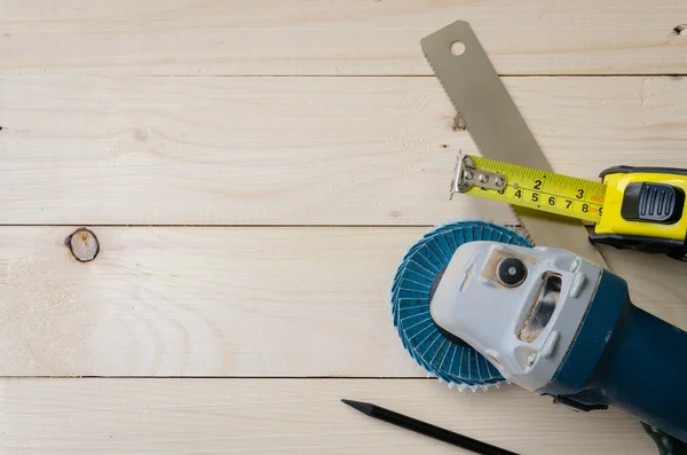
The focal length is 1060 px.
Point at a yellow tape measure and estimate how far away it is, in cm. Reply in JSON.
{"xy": [530, 188], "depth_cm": 62.6}
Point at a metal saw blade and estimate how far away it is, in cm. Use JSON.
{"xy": [498, 126], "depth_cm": 65.1}
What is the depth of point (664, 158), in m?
0.646
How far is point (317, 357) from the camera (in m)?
0.641
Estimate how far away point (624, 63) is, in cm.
65.7
